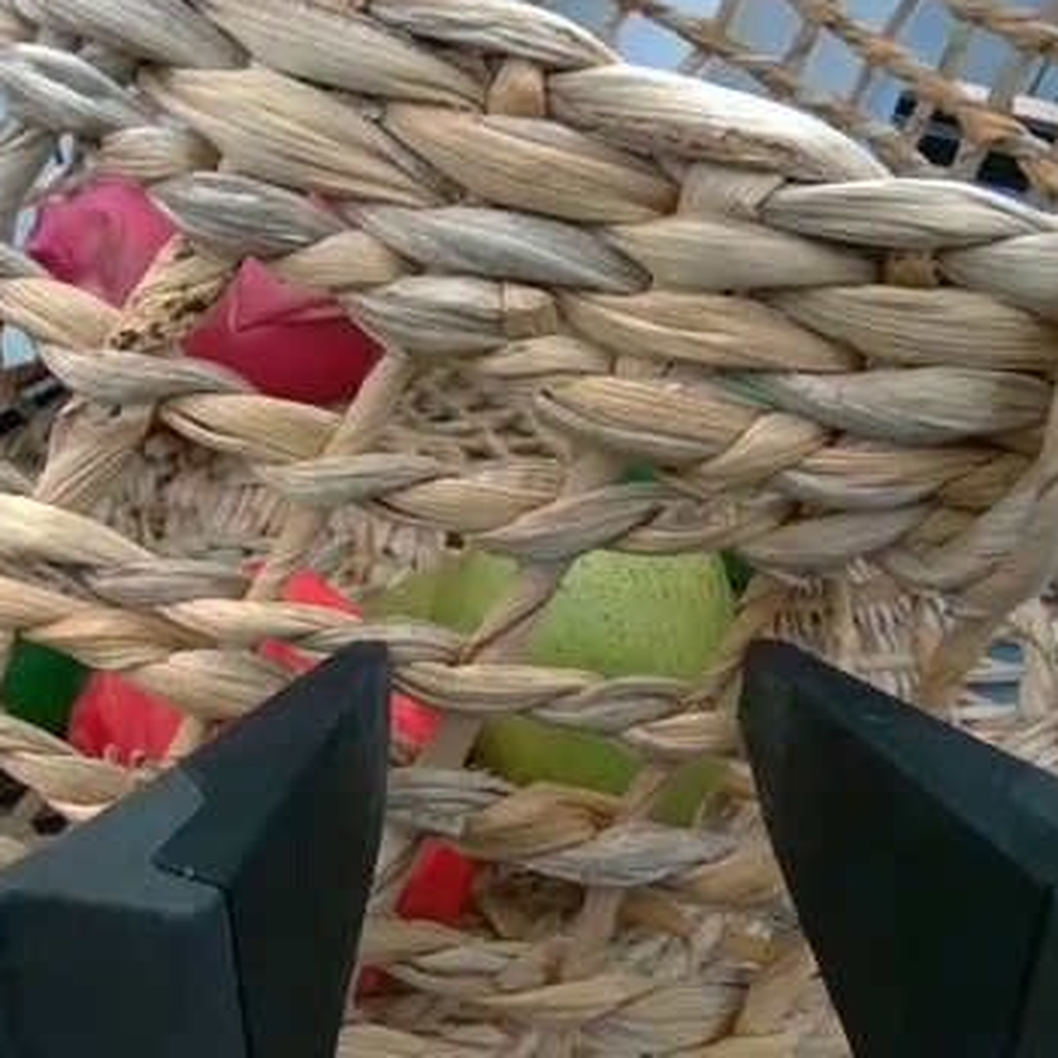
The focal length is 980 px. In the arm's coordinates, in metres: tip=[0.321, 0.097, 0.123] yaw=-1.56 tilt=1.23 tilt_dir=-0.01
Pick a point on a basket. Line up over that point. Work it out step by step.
Basket: pixel (1035, 424)
Spot straight below the gripper: (558, 692)
Error right in the image ~ 0.042 m
Error up in the image ~ 0.005 m
Image right, in the arm's axes = (cos(yaw), sin(yaw)) = (cos(-1.56), sin(-1.56)) = (0.011, -1.000)
Image up, in the arm's axes = (-sin(yaw), cos(yaw)) = (1.000, 0.011)
Move = error right * image right + error up * image up = 0.042 * (0.011, -1.000) + 0.005 * (1.000, 0.011) = (0.005, -0.042) m
New position = tip + move = (0.321, 0.097) + (0.005, -0.042) = (0.326, 0.055) m
Length of the move = sqrt(0.005**2 + (-0.042)**2) = 0.042 m
Lined up to begin with (within 0.02 m)? 0.042 >= 0.02, so no
